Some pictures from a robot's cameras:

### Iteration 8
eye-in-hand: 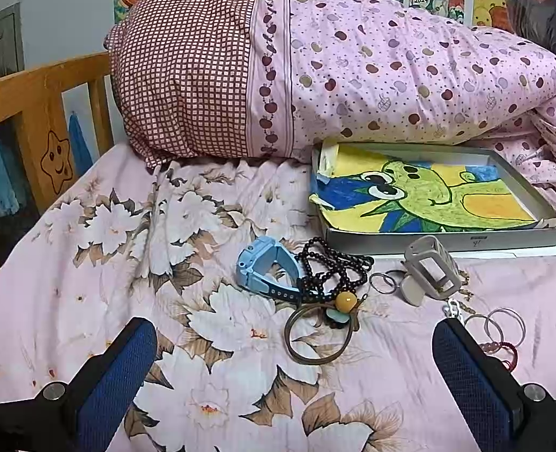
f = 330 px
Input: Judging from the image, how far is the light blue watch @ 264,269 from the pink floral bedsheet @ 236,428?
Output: 0.164 m

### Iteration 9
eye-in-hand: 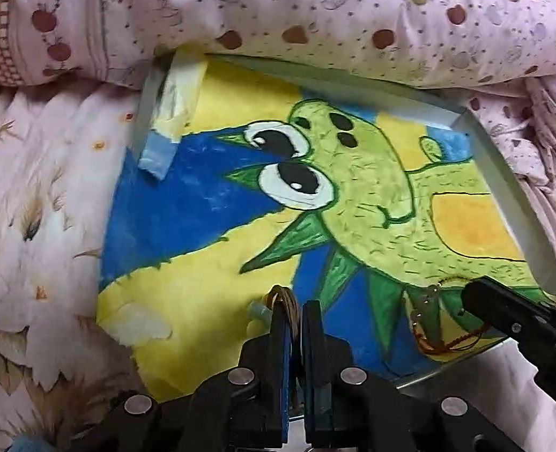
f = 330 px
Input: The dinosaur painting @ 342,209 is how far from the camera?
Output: 0.227 m
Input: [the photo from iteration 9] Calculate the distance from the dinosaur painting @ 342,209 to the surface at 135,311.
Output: 0.159 m
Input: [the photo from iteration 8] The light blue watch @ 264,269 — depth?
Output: 0.324 m

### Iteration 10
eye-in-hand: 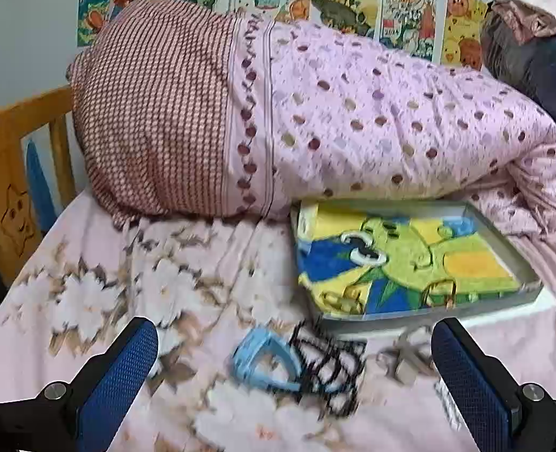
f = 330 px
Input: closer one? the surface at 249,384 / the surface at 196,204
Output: the surface at 249,384
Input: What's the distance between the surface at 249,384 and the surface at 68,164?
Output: 0.525 m
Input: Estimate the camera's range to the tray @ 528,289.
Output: 0.343 m
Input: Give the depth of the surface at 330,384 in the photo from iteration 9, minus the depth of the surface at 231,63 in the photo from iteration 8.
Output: -0.381 m

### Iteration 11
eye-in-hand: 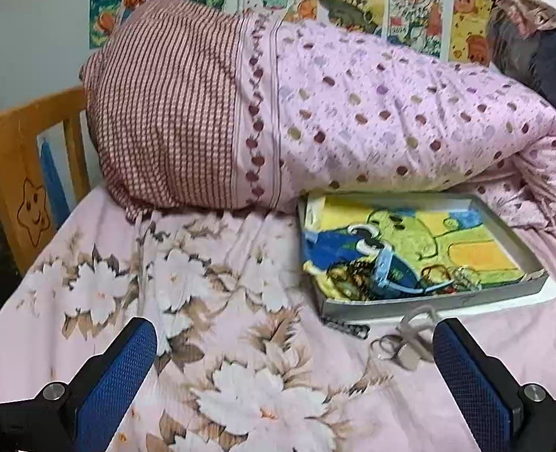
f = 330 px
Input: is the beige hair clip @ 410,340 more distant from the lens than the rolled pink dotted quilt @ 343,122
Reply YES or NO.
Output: NO
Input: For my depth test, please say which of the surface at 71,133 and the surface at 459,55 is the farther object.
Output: the surface at 459,55
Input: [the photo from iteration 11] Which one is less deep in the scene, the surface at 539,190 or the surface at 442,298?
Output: the surface at 442,298
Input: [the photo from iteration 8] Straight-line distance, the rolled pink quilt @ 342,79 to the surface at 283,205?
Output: 0.204 m
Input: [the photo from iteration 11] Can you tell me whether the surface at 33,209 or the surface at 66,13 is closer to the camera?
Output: the surface at 33,209
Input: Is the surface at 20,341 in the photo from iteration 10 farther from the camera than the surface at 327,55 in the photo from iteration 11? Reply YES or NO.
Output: NO
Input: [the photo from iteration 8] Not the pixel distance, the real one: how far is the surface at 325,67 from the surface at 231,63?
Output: 0.142 m
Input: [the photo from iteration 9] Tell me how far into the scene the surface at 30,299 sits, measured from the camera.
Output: 0.130 m
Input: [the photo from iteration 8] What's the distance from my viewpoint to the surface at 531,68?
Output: 0.390 m
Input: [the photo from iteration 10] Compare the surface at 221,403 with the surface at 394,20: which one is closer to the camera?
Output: the surface at 221,403
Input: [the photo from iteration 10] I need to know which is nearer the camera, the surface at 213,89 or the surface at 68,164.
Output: the surface at 213,89
